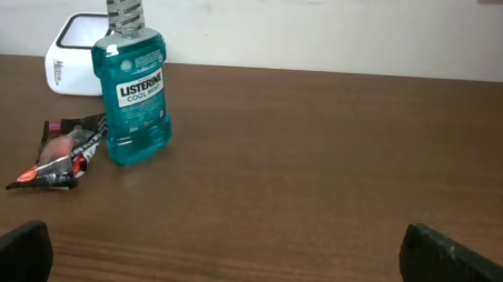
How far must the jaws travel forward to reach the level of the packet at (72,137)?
approximately 26.1 centimetres
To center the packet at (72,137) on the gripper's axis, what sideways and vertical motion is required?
left: 16.1 centimetres, then down: 11.5 centimetres
